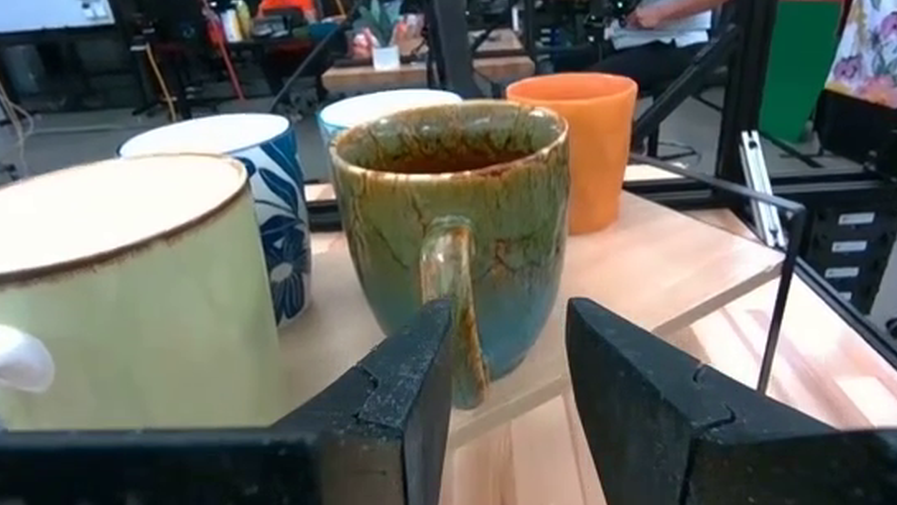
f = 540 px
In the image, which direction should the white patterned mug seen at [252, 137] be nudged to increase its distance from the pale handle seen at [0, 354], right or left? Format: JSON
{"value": "right"}
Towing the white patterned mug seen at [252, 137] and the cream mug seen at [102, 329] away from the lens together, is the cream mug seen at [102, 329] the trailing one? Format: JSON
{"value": "yes"}
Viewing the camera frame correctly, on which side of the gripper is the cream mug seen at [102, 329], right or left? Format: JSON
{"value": "left"}
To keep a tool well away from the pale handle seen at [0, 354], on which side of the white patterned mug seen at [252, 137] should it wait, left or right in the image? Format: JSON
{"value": "right"}
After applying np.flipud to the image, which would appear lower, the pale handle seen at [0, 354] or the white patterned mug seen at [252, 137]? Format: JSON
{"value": "the white patterned mug"}
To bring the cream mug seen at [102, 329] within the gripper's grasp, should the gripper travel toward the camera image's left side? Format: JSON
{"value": "yes"}
